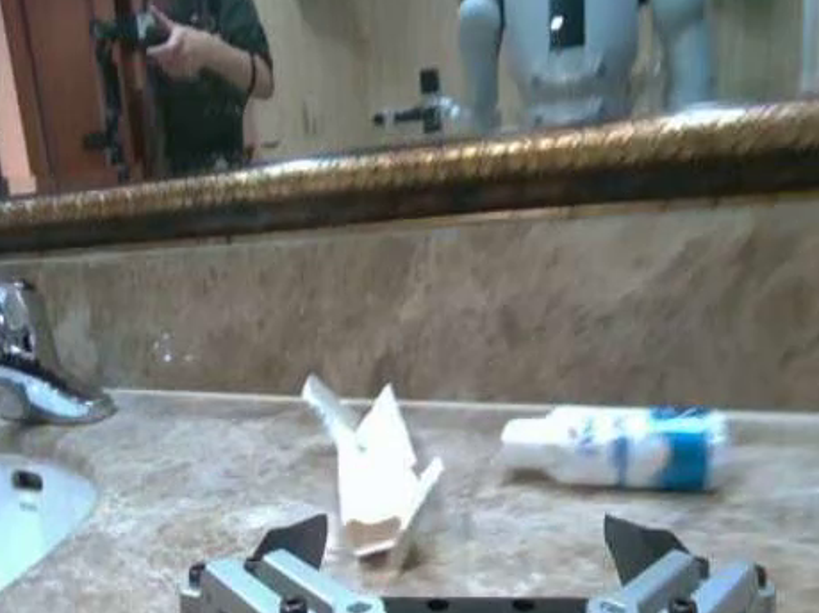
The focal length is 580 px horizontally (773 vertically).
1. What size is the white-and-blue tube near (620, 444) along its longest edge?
14.0 centimeters
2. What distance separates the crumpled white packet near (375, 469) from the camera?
36.8 centimeters
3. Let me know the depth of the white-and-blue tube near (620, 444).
37.1 centimeters
